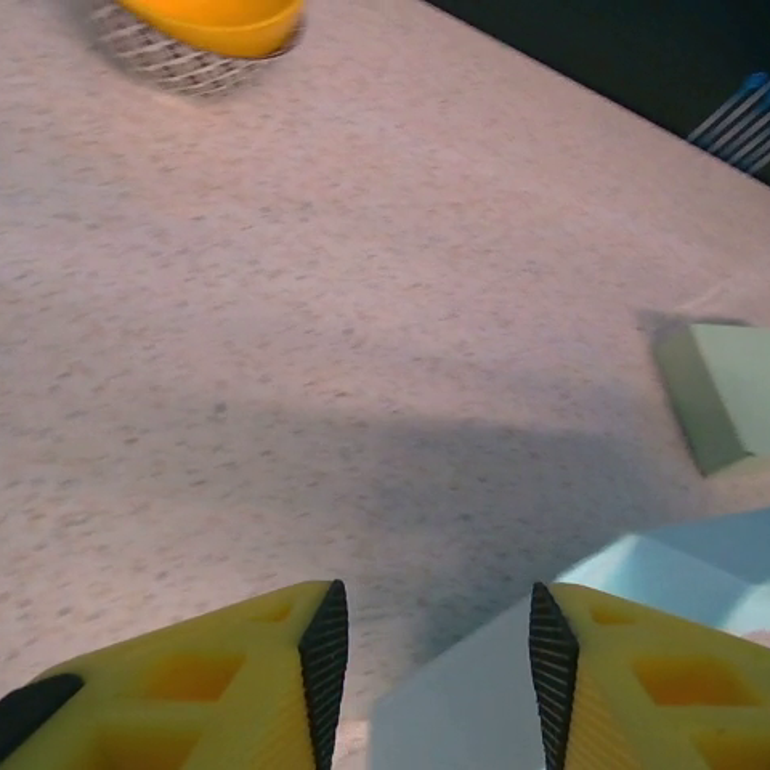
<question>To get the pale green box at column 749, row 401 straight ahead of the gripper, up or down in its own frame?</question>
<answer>down</answer>
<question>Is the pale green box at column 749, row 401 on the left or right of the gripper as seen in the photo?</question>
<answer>right</answer>
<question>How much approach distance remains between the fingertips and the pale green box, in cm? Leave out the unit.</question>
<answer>33.1</answer>
